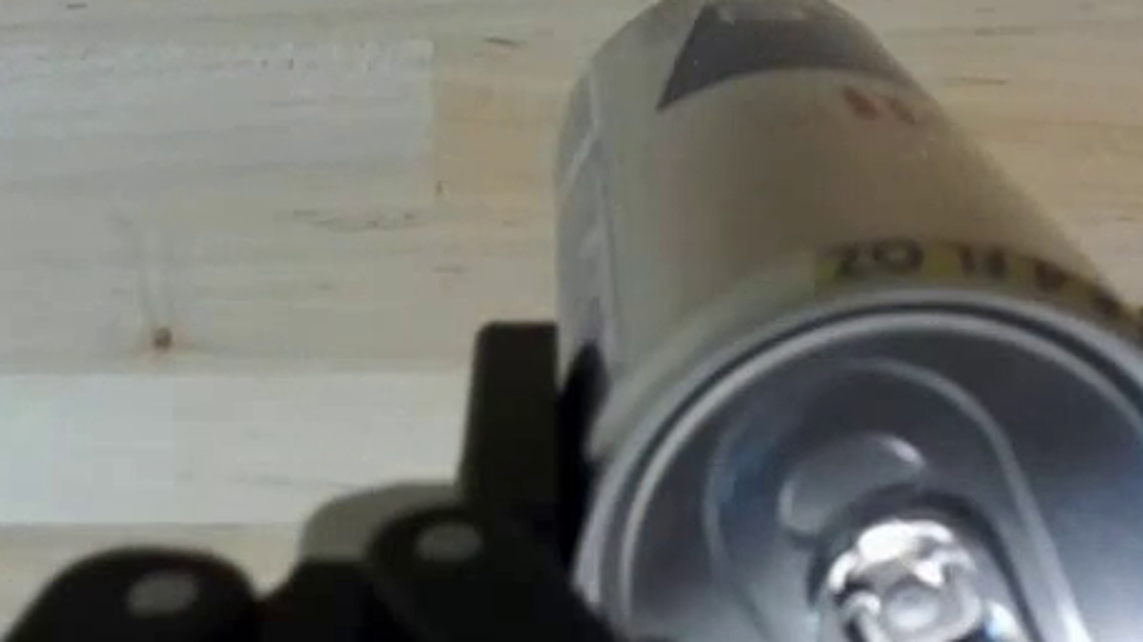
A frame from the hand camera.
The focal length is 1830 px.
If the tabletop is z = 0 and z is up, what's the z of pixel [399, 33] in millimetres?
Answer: 0 mm.
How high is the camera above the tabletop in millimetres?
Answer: 329 mm.
